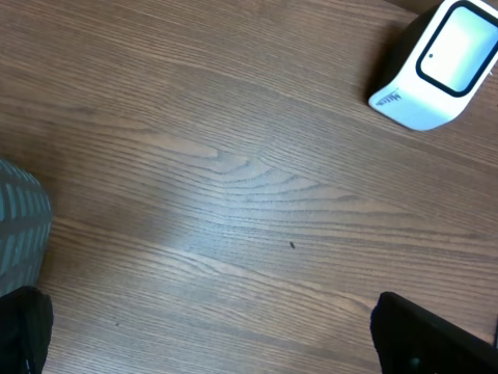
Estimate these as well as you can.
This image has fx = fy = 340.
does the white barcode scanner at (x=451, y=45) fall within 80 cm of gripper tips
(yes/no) Yes
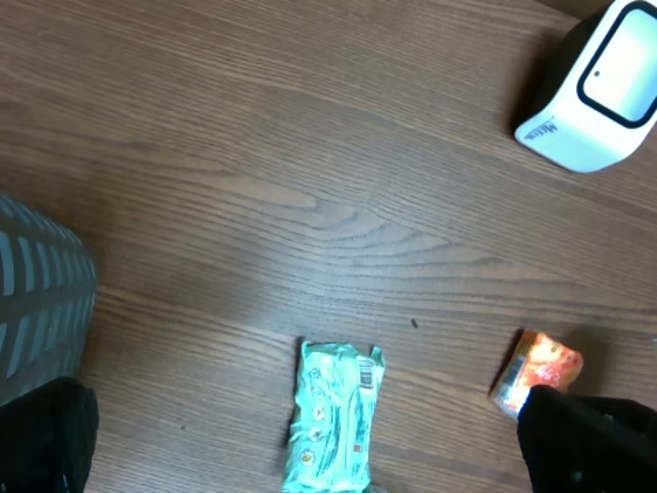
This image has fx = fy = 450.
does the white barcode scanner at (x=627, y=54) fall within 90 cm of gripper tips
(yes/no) Yes
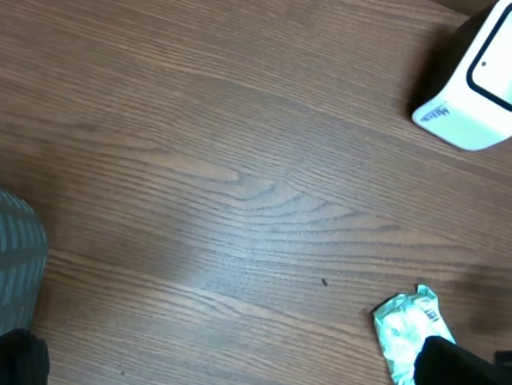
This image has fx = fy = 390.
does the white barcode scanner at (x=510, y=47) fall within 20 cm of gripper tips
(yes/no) No
